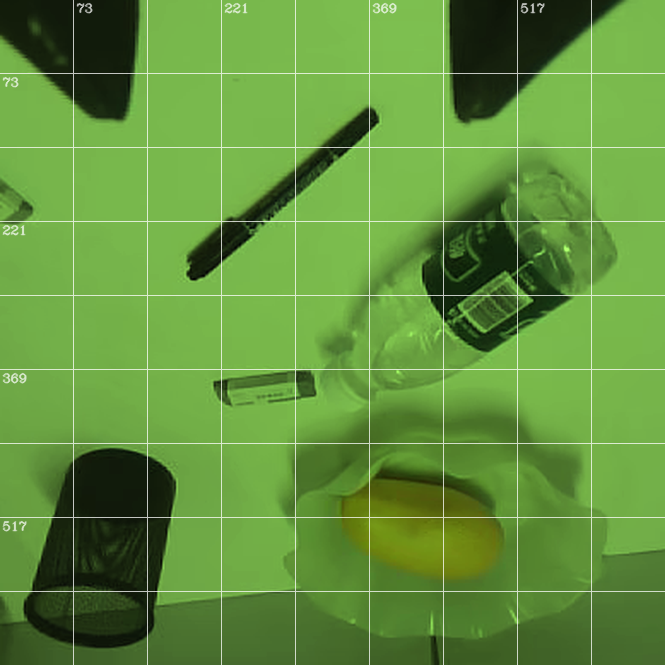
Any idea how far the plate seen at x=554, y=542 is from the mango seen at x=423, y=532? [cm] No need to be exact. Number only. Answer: 10
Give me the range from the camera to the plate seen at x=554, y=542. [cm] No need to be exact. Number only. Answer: 58
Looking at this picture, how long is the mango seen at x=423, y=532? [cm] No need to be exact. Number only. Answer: 11
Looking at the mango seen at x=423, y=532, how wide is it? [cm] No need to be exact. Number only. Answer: 6
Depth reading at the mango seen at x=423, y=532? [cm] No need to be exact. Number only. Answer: 54
